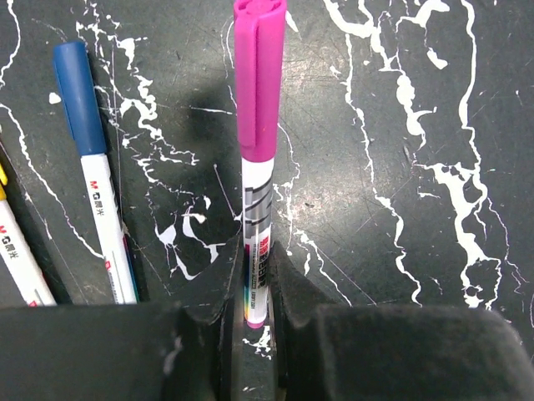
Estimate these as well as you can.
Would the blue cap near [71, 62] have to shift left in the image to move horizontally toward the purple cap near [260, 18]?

No.

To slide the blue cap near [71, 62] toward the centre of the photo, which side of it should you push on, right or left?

Left.

